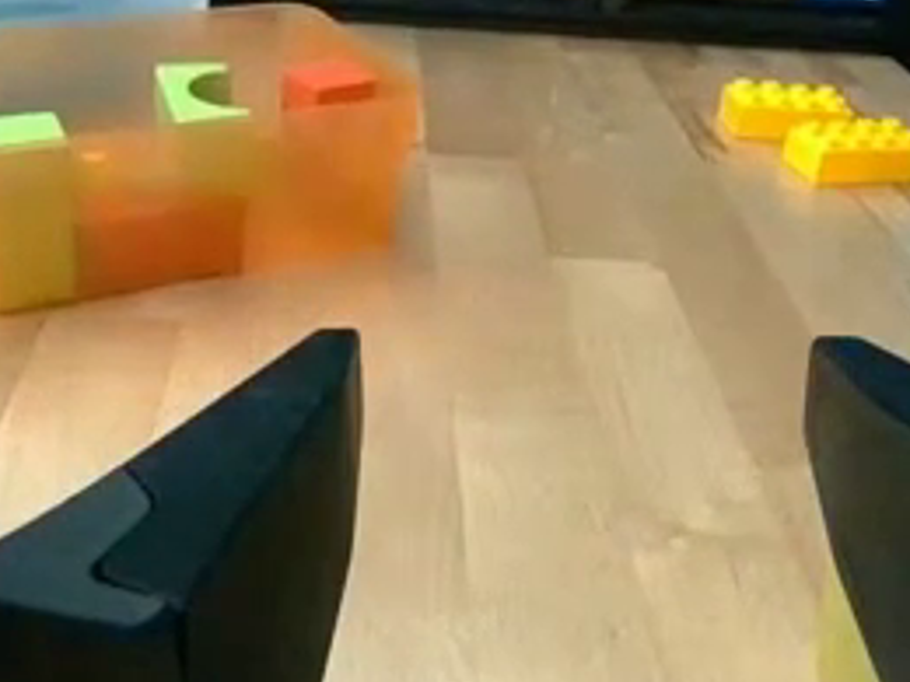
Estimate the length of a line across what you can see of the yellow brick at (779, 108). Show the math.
Real size ≈ 7.0 cm
Opposite edges: (719, 108), (848, 108)
Size in pixels = 848 - 719 = 129 px
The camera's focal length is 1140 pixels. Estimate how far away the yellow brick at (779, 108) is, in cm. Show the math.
Depth = focal length * real size / size in pixels = 1140 * 7.0 / 129 = 61.9 cm
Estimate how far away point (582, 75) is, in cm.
68.4
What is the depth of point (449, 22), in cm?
74.6
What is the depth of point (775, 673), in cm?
28.4
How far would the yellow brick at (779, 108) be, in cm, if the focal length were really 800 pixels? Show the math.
Depth = focal length * real size / size in pixels = 800 * 7.0 / 129 = 43.4 cm
